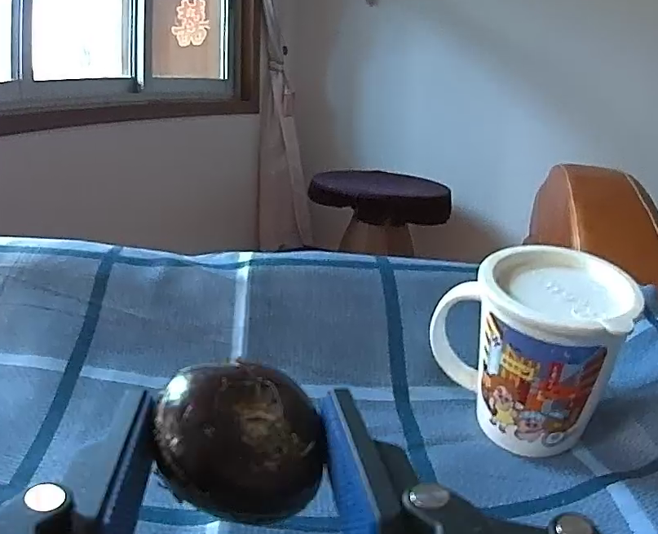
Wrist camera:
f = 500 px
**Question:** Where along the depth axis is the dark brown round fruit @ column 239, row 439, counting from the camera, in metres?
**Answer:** The camera is 0.101 metres from the dark brown round fruit @ column 239, row 439.

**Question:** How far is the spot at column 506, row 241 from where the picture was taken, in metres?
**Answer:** It's roughly 2.355 metres from the lens.

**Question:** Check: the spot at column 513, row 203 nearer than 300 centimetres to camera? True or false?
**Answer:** True

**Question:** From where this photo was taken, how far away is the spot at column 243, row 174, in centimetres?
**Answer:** About 233.7 centimetres.

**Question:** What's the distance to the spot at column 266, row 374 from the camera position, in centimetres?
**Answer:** 11.8 centimetres, roughly.

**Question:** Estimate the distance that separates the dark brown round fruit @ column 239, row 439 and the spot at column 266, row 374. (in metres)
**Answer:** Looks like 0.020 metres.

